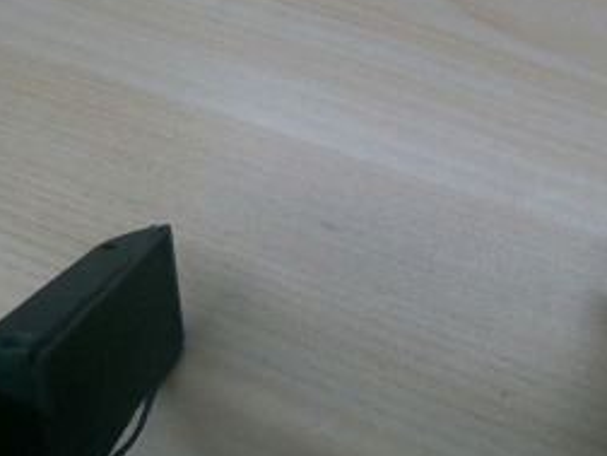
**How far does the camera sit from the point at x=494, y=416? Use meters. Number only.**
0.091

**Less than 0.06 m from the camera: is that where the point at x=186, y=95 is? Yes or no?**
No

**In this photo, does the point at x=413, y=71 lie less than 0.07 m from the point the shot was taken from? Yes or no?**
No

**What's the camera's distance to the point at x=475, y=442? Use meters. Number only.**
0.090

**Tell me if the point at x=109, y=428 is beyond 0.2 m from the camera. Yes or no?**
No

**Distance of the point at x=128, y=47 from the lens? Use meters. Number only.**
0.139

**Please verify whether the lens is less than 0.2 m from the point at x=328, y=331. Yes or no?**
Yes

